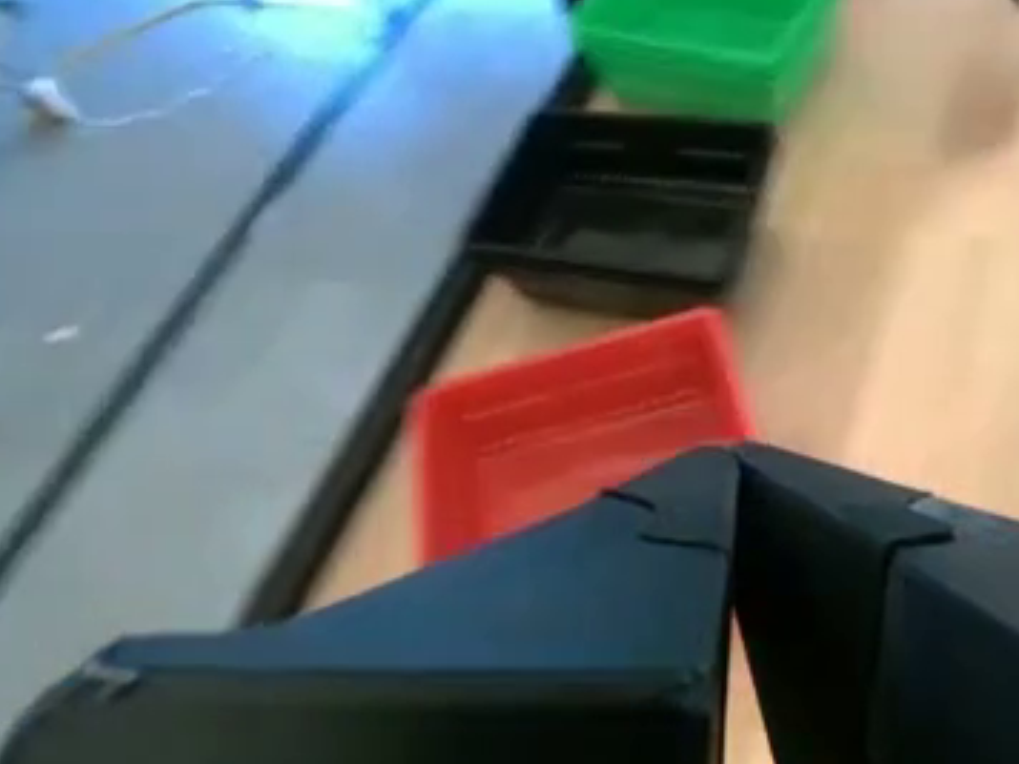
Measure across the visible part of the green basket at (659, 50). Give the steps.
Real span ≈ 16.6 cm
Edge pixels: (577, 10), (830, 40)
Span in pixels = √((830 − 577)² + (40 − 10)²) = 255 px
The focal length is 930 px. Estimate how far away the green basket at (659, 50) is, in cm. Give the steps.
Distance from the camera = focal length × real span ÷ span in pixels = 930 × 16.6 ÷ 255 = 60.5 cm
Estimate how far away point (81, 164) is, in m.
2.335
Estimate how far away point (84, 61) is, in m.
2.650
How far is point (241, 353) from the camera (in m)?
1.804
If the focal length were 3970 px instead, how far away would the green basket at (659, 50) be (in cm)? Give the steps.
Distance from the camera = focal length × real span ÷ span in pixels = 3970 × 16.6 ÷ 255 = 258.4 cm
